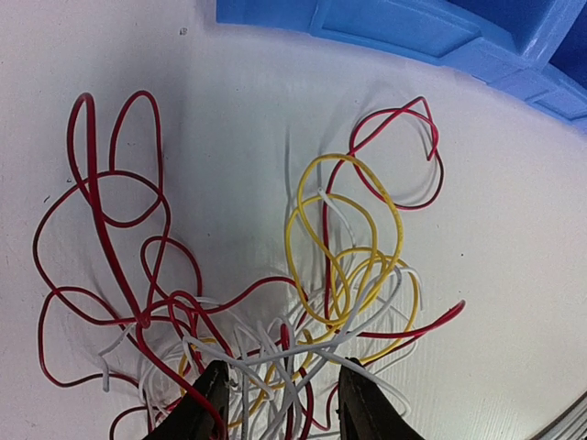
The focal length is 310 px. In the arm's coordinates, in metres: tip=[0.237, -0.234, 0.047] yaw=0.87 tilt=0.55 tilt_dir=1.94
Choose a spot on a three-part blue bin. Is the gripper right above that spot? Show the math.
Three-part blue bin: at (523, 46)
Spot straight below the gripper: (256, 332)
Error right in the picture ≈ 0.112 m
Error up in the picture ≈ 0.134 m
Picture right, in the arm's axes = (cos(yaw), sin(yaw)) = (cos(0.87), sin(0.87)) = (0.645, 0.764)
Picture up, in the arm's axes = (-sin(yaw), cos(yaw)) = (-0.764, 0.645)
Move = error right × picture right + error up × picture up = 0.112 × (0.645, 0.764) + 0.134 × (-0.764, 0.645) = (-0.030, 0.172) m
Goal = tip + move = (0.237, -0.234) + (-0.030, 0.172) = (0.207, -0.062) m
Distance to move = √((-0.030)² + 0.172²) = 0.175 m
Lined up (within 0.02 m)? 0.175 ≥ 0.02, so no
